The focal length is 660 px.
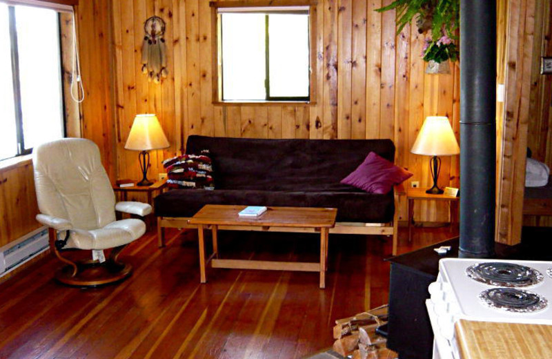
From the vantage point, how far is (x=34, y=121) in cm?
528

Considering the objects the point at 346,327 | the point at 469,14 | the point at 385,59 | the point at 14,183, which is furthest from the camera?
the point at 385,59

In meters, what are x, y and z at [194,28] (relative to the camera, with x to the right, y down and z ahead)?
(-0.75, -1.39, 6.08)

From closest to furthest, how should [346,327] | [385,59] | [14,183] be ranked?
1. [346,327]
2. [14,183]
3. [385,59]

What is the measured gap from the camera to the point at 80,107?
564 cm

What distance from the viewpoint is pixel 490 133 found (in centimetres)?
262

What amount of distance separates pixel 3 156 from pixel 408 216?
128 inches

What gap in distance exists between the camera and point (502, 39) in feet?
12.4

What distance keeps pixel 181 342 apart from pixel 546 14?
12.5ft

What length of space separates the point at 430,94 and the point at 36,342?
12.5 ft

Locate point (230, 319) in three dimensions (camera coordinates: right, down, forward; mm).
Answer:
(-273, 843, 3977)

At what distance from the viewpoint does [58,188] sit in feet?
15.8

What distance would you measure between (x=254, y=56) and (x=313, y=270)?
8.28 ft

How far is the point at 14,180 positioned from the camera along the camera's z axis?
4844mm

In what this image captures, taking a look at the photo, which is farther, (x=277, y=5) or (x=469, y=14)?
(x=277, y=5)

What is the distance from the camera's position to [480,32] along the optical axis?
8.39ft

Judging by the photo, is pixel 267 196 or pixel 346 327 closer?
pixel 346 327

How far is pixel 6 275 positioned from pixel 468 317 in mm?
3761

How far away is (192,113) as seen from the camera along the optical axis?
621 centimetres

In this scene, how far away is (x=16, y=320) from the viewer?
3967mm

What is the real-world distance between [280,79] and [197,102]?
817 millimetres

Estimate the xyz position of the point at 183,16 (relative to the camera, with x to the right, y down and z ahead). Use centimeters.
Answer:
(-85, -150, 607)

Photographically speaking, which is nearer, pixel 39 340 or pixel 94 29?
pixel 39 340
